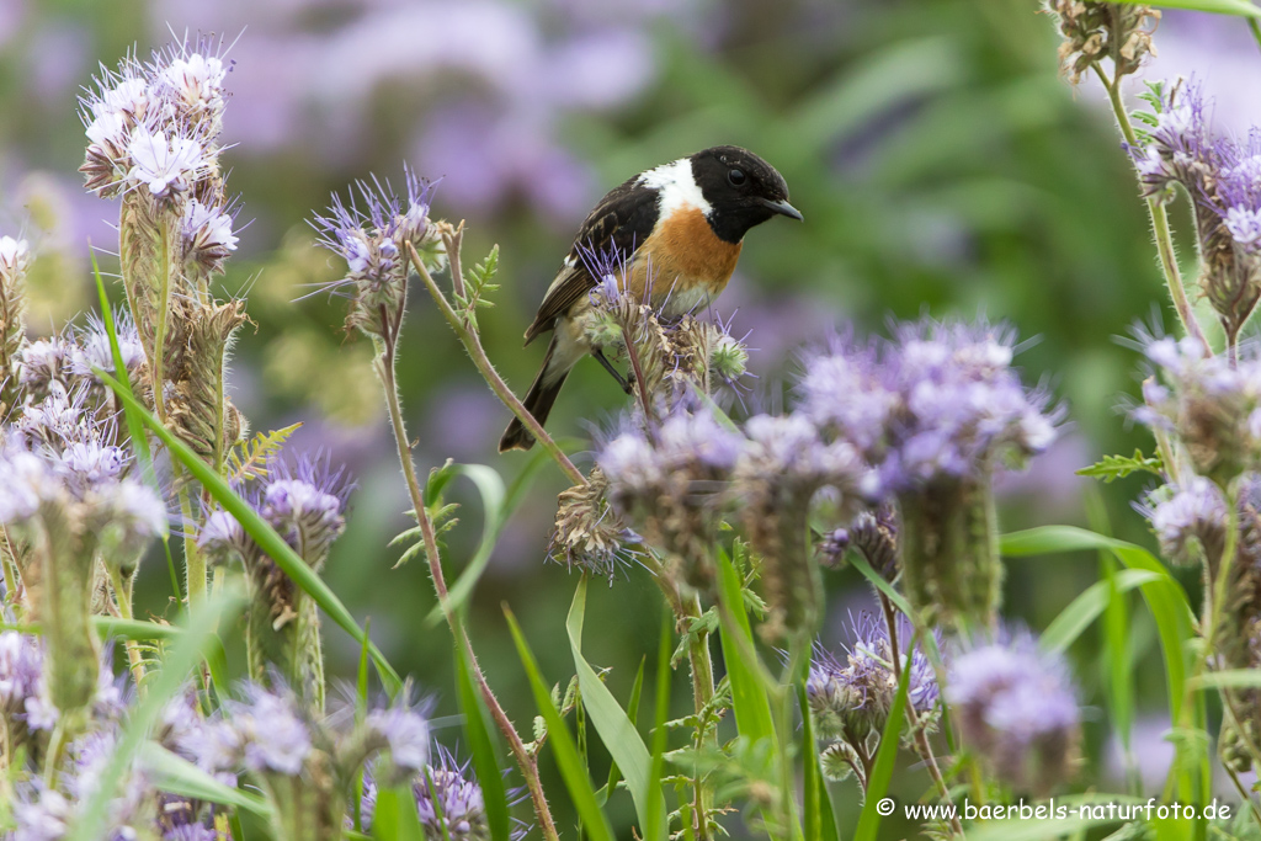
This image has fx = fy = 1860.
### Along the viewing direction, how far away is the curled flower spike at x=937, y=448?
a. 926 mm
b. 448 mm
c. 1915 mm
b. 448 mm

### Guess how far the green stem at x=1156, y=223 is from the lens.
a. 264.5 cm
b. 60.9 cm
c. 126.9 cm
b. 60.9 cm

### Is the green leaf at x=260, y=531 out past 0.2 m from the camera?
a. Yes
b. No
a. Yes

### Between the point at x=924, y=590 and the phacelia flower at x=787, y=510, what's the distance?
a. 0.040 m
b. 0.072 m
a. 0.040 m

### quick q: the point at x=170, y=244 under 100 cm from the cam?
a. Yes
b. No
a. Yes

